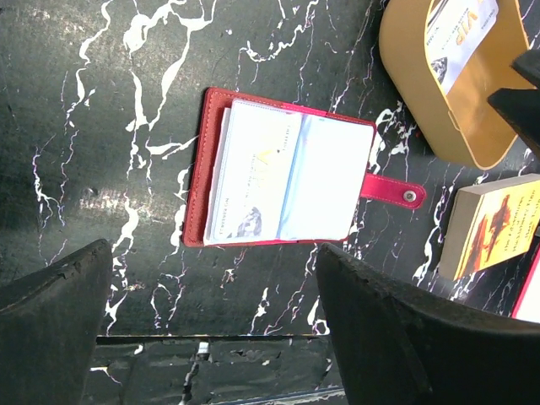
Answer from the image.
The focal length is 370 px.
Suppose the white credit card located at (462, 18) is slid to the right in the camera's view while the gripper stays still. Relative to the gripper, is the white credit card located at (462, 18) moving toward it or away from it?
A. away from it
B. toward it
A
Would it be wrong to say the gripper is to the right of the white credit card located at (462, 18) in the wrist camera image?
A. yes
B. no
A
